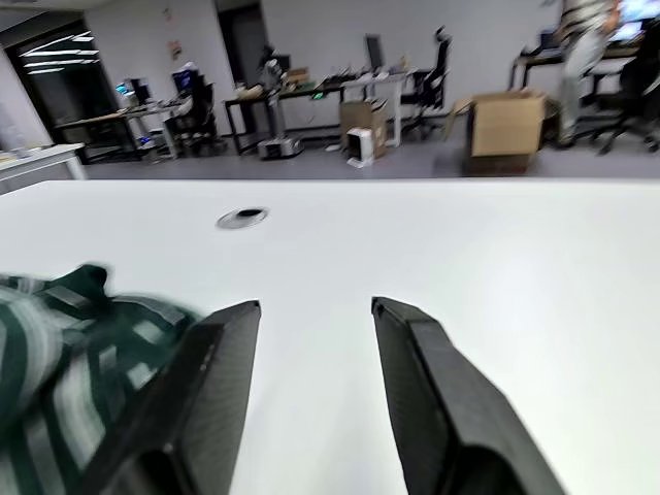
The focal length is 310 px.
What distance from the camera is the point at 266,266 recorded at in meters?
0.267

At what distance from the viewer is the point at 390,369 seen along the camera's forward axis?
8.2 cm

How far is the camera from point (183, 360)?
64mm

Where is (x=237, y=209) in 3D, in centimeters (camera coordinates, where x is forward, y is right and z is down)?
(38.6, -11.1, -7.3)

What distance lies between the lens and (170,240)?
342mm

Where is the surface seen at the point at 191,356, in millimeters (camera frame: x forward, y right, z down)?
(65, -28, 18)

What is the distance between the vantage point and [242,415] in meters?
0.081

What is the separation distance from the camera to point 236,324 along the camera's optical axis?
0.079 meters

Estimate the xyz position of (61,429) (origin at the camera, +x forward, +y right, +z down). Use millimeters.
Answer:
(140, -121, 73)

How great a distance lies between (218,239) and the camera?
32.7 cm

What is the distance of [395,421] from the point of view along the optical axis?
7.6 cm

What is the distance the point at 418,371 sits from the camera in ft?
0.205
